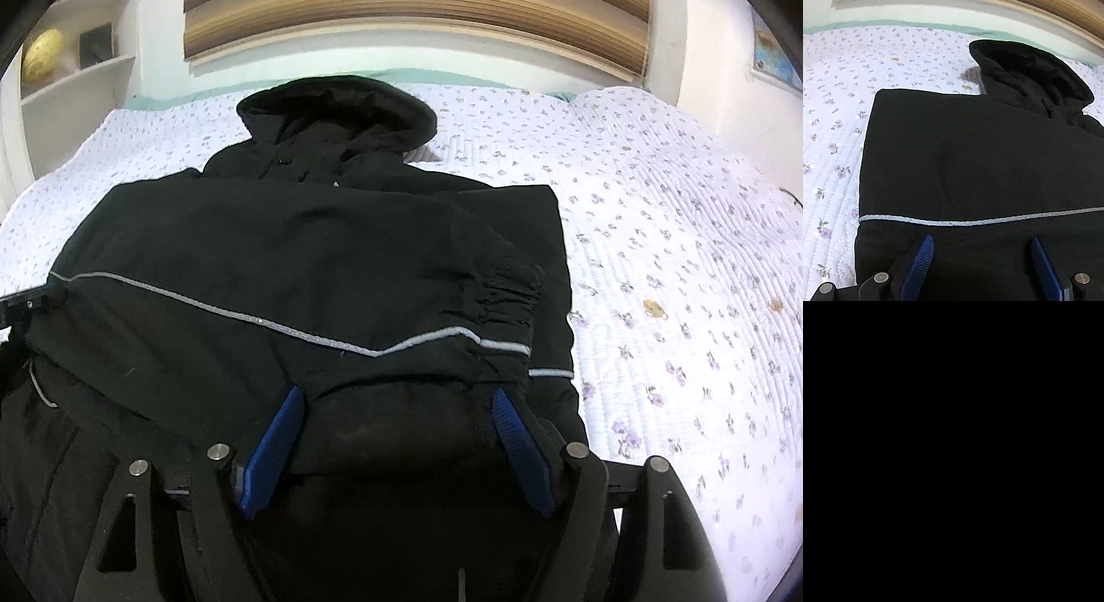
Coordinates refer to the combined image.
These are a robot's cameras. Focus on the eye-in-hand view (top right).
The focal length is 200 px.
For my depth test, please say which of the point at column 1080, row 220 and the point at column 977, row 113 is the farther object.
the point at column 977, row 113
Compare the depth of the point at column 1070, row 280 and the point at column 911, row 241. Which is farther?
the point at column 911, row 241
Please verify whether the lens is less than 30 in from the point at column 997, row 42. Yes or no?
yes
Find the real distance, not the image one, between the point at column 1070, row 280 and the point at column 960, row 259.
2.3 in
Looking at this photo, would you say the point at column 1044, row 147 is nearer to the camera than the point at column 960, row 259? Yes or no?
no
